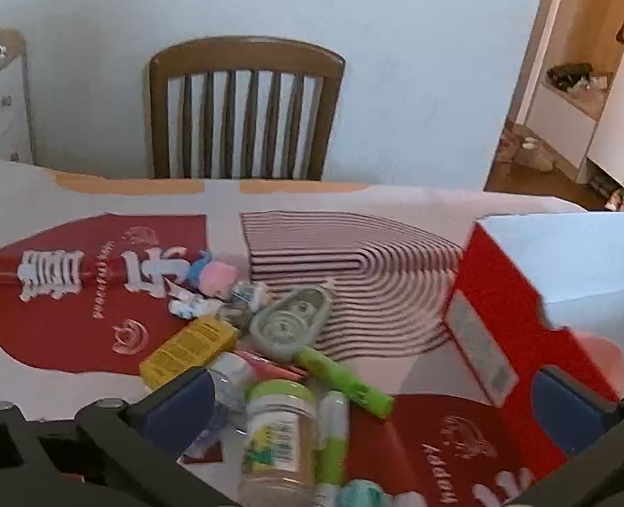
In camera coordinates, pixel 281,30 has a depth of 109.3 centimetres.
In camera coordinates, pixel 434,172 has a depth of 142.9 centimetres.
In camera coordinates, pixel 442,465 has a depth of 31.5 centimetres.
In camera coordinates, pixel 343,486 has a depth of 29.7 centimetres.
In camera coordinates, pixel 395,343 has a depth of 41.2 centimetres.
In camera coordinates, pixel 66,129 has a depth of 111.7 centimetres.
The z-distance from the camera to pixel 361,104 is 124.9 centimetres.
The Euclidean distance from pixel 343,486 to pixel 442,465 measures 7.2 centimetres.
